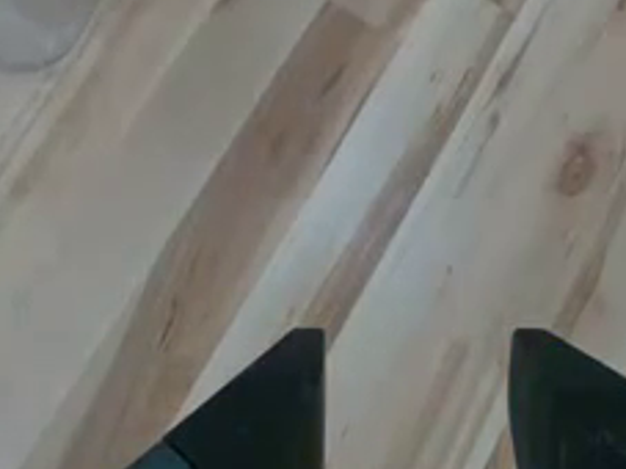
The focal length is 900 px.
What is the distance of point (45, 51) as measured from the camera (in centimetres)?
41.6

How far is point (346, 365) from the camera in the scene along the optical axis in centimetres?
40.7

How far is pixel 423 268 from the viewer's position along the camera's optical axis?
42.3cm

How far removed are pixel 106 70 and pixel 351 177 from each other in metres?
0.125

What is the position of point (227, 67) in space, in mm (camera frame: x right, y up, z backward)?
(-41, 80, -430)

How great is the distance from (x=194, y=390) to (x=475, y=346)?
0.432 ft

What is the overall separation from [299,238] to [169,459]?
346 millimetres

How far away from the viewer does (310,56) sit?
0.438 metres

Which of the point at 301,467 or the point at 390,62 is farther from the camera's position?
the point at 390,62

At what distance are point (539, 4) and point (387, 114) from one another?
0.357ft

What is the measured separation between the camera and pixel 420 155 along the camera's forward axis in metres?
0.437

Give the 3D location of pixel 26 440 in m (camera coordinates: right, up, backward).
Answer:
(-0.119, -0.085, -0.378)

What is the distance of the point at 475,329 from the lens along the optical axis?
42.1cm

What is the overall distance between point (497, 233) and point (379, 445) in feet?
0.385

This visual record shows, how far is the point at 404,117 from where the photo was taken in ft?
1.443

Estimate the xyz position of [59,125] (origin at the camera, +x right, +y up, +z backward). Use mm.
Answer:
(-115, 50, -410)

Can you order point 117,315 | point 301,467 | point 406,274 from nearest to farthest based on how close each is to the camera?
point 301,467 → point 117,315 → point 406,274

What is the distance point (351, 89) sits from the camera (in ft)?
1.438

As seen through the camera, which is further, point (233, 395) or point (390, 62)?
point (390, 62)

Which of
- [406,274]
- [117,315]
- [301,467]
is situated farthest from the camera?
[406,274]

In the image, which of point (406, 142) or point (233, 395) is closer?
point (233, 395)

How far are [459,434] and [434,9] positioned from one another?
0.213 meters

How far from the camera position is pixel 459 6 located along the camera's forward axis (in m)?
0.459
